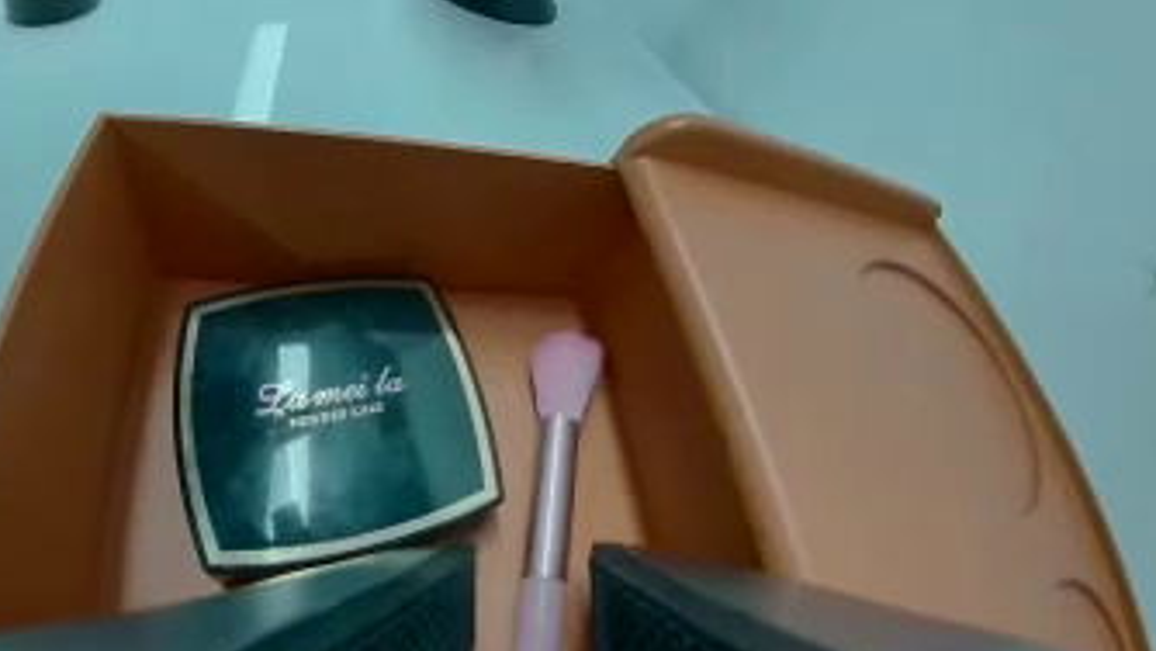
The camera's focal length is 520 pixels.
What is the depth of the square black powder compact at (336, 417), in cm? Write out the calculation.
Actual span ≈ 6.8 cm
Opposite edges: (178, 447), (474, 392)
Span in pixels = √((474 - 178)² + (447 - 392)²) = 301 px
Depth = focal length × actual span / span in pixels = 520 × 6.8 / 301 = 11.7 cm
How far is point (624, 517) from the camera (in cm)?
12.6
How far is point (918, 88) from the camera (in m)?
0.22
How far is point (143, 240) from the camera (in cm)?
11.9
